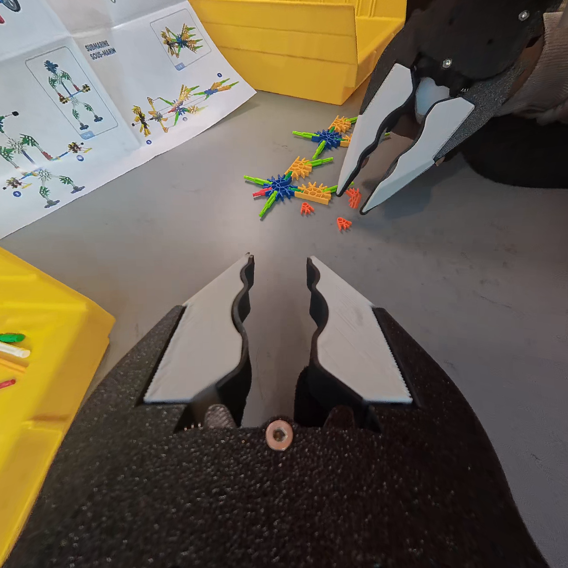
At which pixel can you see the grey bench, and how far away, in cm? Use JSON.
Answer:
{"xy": [461, 307], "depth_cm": 17.8}

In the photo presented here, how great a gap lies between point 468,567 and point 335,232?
0.211 meters

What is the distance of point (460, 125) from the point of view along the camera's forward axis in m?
0.177

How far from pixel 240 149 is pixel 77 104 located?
0.186 m

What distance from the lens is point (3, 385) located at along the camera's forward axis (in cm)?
16.2

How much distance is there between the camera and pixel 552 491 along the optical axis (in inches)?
4.79

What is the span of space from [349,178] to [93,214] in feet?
0.895

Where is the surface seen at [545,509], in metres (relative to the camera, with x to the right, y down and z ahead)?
(0.130, 0.112, 0.118)

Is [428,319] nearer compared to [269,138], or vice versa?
[428,319]

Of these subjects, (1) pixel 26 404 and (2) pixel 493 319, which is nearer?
(1) pixel 26 404

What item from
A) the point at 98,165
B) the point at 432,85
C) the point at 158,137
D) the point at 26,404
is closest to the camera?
the point at 26,404

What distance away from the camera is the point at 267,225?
23.6 centimetres

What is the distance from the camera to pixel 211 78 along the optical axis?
1.159 feet

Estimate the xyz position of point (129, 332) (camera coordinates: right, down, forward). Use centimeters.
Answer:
(-12.0, 3.8, 18.5)

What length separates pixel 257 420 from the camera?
0.148 m

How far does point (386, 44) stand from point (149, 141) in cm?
37.7

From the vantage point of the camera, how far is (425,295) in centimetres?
18.5

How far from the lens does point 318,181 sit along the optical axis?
266 millimetres
